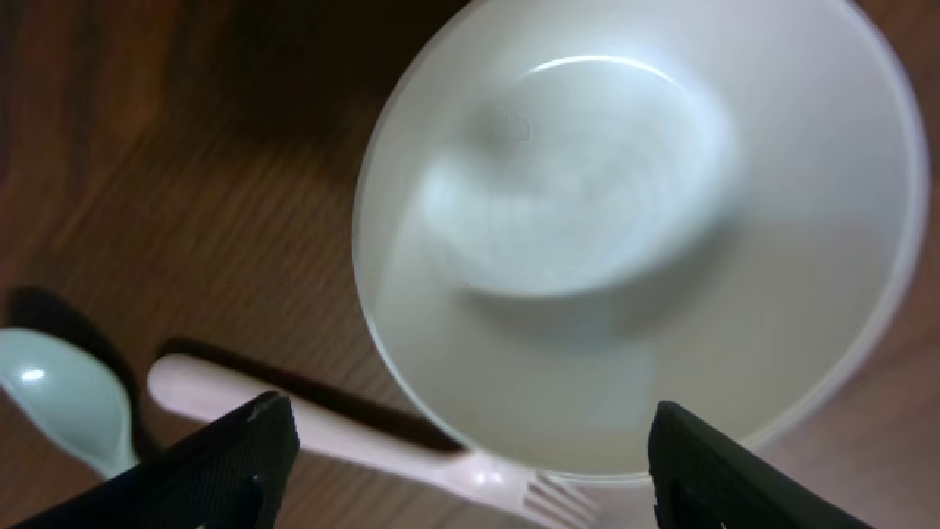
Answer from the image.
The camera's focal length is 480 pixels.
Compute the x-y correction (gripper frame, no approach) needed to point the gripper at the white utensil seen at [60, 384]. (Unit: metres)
0.136 metres left / 0.032 metres down.
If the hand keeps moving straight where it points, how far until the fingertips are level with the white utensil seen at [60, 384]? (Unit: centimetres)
5.4 centimetres.
